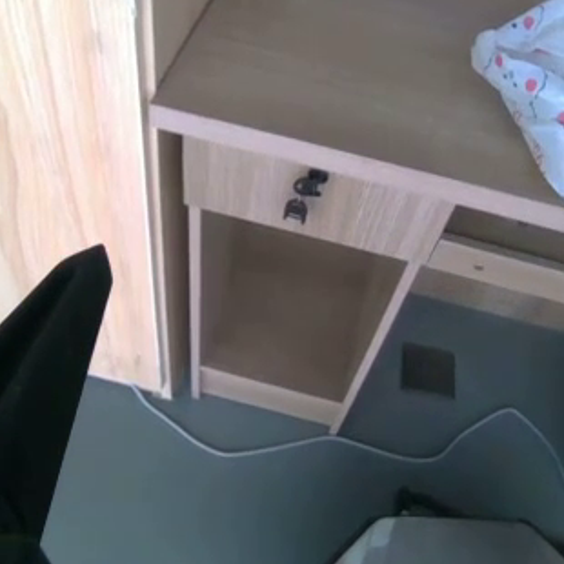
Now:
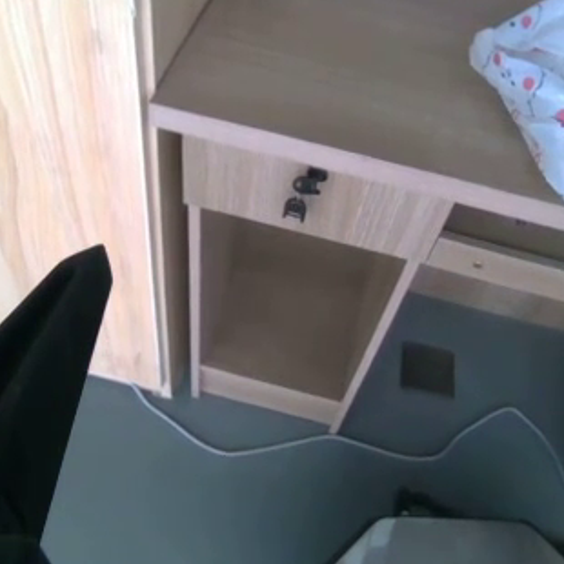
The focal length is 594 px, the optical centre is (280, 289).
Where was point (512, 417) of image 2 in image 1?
[512, 418]
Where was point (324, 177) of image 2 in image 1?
[325, 178]
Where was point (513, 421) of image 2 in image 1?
[514, 422]
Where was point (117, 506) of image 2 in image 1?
[117, 507]
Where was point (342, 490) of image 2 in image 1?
[343, 491]
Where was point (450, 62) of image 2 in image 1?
[451, 64]
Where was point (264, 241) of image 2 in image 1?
[265, 242]
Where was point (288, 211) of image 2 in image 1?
[289, 213]
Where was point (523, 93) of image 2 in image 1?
[525, 95]
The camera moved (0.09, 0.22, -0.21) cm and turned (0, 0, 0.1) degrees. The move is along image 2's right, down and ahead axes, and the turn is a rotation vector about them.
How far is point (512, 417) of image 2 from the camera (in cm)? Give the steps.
In image 1: (512, 418)
Lens distortion: small
Without the rotation = (512, 418) rotated by (0, 0, -0.1) degrees = (512, 418)
Parallax in y = 418 - 417 = 1 px, too small to triangulate
Depth by eye ~ 119.2 cm
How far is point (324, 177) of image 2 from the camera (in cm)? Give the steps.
In image 1: (325, 178)
Lens distortion: small
Without the rotation = (325, 178) rotated by (0, 0, -0.1) degrees = (325, 178)
Parallax in x = 325 - 324 = 1 px, too small to triangulate
Depth by eye ~ 60.5 cm
